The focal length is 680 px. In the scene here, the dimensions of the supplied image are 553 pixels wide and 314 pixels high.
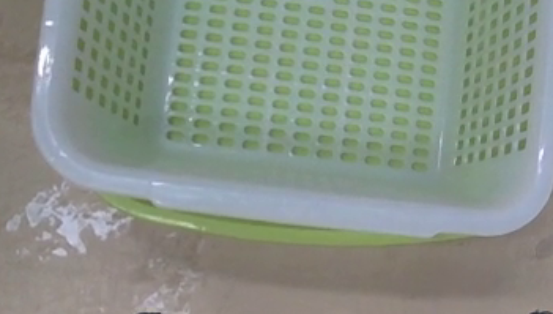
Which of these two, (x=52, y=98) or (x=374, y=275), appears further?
(x=374, y=275)

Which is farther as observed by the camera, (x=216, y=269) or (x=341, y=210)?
(x=216, y=269)

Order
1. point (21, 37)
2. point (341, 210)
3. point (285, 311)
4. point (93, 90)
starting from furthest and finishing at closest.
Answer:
point (21, 37)
point (285, 311)
point (93, 90)
point (341, 210)

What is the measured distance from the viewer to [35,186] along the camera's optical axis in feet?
1.470

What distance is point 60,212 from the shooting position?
0.445 meters

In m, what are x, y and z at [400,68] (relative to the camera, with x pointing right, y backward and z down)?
(0.086, -0.464, -0.060)

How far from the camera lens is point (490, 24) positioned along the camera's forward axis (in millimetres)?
424

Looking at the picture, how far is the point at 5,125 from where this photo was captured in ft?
1.491

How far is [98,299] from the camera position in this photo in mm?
436

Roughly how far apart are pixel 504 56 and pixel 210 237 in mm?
216

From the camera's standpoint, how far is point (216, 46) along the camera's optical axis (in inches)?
18.19

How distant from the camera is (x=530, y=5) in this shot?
1.245 ft

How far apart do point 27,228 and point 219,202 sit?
16.5 centimetres

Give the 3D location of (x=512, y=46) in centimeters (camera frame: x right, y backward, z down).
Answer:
(14.0, -39.1, -6.5)

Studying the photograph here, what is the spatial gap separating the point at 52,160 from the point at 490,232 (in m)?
0.218

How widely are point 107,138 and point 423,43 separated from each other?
0.712 feet

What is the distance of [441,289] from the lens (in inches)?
17.23

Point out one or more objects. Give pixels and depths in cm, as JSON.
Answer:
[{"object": "tray", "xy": [312, 18], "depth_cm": 46.7}]
